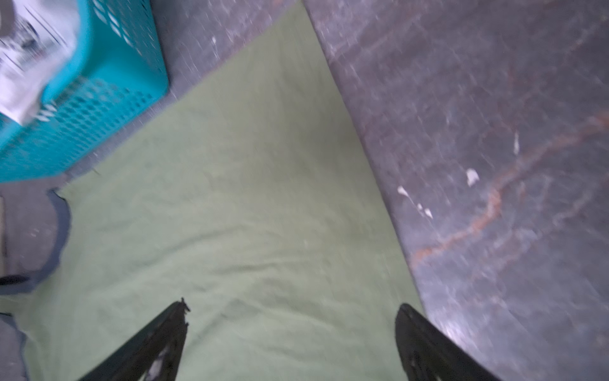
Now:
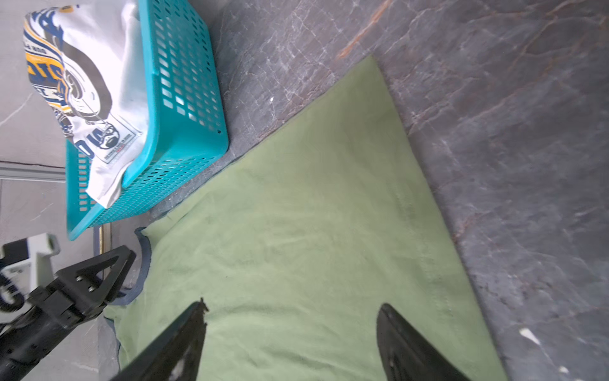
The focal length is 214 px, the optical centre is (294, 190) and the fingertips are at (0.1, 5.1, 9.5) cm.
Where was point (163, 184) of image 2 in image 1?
[91, 126]
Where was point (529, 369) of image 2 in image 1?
[404, 214]
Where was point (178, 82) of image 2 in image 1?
[110, 2]
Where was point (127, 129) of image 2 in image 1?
[49, 34]
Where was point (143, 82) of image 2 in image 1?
out of view
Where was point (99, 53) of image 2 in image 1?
out of view
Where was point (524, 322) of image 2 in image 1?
[399, 183]
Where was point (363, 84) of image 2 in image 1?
[294, 24]
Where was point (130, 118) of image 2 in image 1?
[54, 23]
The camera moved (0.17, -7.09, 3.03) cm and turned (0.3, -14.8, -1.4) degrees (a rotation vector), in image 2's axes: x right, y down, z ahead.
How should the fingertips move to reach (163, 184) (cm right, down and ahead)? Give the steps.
Same point in image 1: (91, 126)
Lens distortion: small
Corrected for the turn = (91, 126) rotated by (-0.3, 14.8, 1.4) degrees = (178, 135)
Shift in y = 135 - 184 = -49 px
Pixels from centre = 135 - 190 = -55 px
Depth = (focal length * move down - pixels from centre * move ahead) / shift = (214 * (-7.09) - (-55) * 3.03) / (-49) = (-1517.26 - (-166.65)) / (-49) = -1350.61 / (-49) = 27.6 cm
Right of the camera = (x - centre x) * depth / focal length = (163 - 294) * 27.6 / 214 = -16.9 cm
Down from the camera = (y - centre y) * depth / focal length = (184 - 190) * 27.6 / 214 = -0.8 cm
From the fingertips = (right, down, depth) - fingertips = (-16.9, -0.8, 27.6) - (0.1, 5.1, 9.5) = (-17.0, -5.9, 18.1) cm
Between the fingers? no
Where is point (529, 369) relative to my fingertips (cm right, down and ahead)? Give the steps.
Same point in image 1: (404, 214)
Lens distortion: small
Corrected for the turn = (404, 214) rotated by (-0.3, 14.8, 1.4) degrees = (486, 224)
Shift in y = 224 - 369 = -145 px
Pixels from centre = 224 - 190 = 34 px
Depth = (focal length * move down - pixels from centre * move ahead) / shift = (214 * (-7.09) - 34 * 3.03) / (-145) = (-1517.26 - 103.02) / (-145) = -1620.28 / (-145) = 11.2 cm
Right of the camera ~ 12.3 cm
Down from the camera ~ 8.7 cm
From the fingertips = (right, down, depth) - fingertips = (12.3, 8.7, 11.2) - (0.1, 5.1, 9.5) = (12.2, 3.6, 1.7) cm
Between the fingers? no
